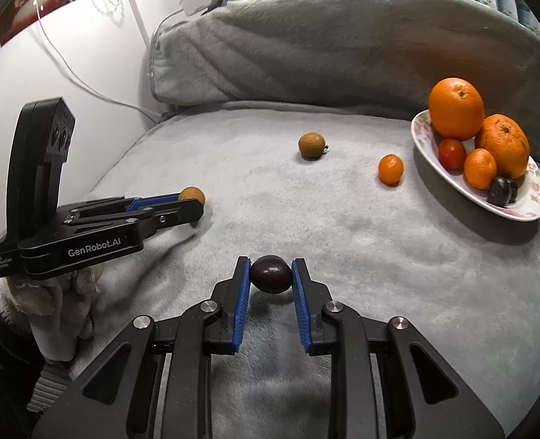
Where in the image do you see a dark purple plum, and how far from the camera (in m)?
(270, 274), 0.111 m

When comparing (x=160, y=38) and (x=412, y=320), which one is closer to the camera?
(x=412, y=320)

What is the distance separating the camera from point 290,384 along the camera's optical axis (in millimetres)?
95

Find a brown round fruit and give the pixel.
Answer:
(311, 145)

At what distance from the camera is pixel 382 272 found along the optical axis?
0.127 m

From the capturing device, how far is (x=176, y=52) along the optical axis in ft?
1.007

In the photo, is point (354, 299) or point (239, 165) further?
point (239, 165)

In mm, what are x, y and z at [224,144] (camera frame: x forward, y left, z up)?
(279, 61, 100)

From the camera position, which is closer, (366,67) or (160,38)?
(366,67)

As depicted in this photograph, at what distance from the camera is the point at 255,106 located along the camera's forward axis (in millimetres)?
331

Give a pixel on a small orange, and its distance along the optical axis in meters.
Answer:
[390, 169], 0.164 meters

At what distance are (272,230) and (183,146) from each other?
0.226 meters

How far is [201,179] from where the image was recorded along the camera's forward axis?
0.782ft

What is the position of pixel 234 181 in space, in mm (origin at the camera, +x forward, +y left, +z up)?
(222, 36, 39)

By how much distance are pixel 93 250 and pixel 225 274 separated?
0.092m

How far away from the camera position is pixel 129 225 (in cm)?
10.4

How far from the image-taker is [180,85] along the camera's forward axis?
346mm

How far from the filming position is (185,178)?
249 millimetres

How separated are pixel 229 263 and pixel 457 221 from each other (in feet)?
0.609

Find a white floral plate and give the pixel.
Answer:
[509, 207]

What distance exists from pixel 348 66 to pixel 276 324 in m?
0.279
